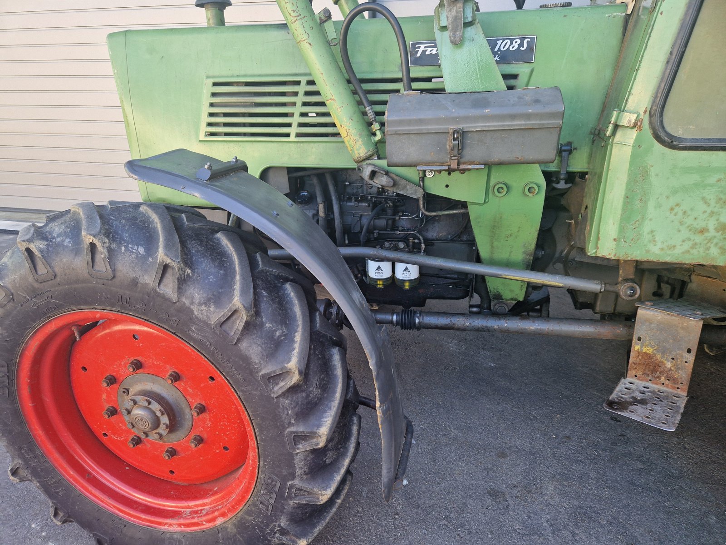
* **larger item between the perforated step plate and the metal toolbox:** the metal toolbox
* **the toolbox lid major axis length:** 48 centimeters
